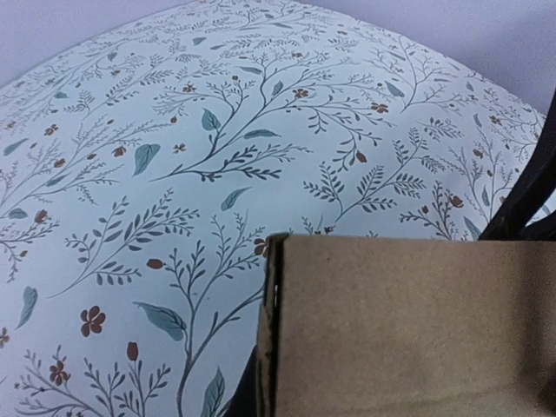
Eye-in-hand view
* **range to point (69,163):** 195 mm.
* **nearer the camera, point (315,199) or point (440,26):** Point (315,199).
* **point (160,125) depth estimate:** 225 mm.
* **point (228,213) depth estimate:** 175 mm.
* **point (69,163) distance from point (160,125):** 81 mm.
* **range to point (298,116):** 238 mm.
* **point (315,199) to point (298,116) dist:** 88 mm.
